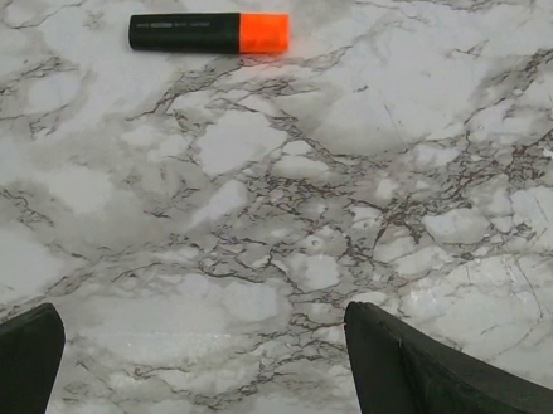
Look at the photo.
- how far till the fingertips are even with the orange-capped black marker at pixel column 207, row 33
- 232 millimetres
